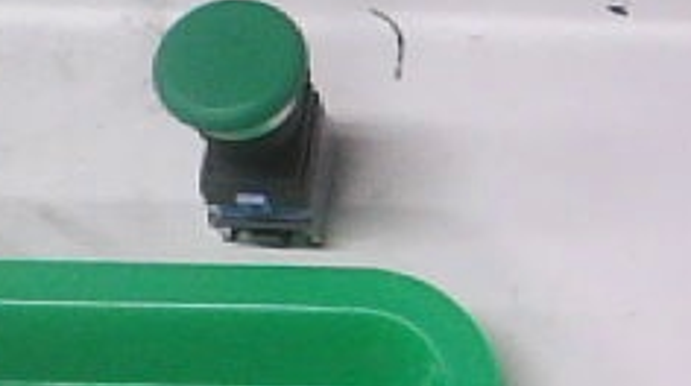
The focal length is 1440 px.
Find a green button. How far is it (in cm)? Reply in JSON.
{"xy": [229, 62], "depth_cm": 35.2}
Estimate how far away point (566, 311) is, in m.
0.40
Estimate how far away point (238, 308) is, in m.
0.37
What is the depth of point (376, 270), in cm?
37.1
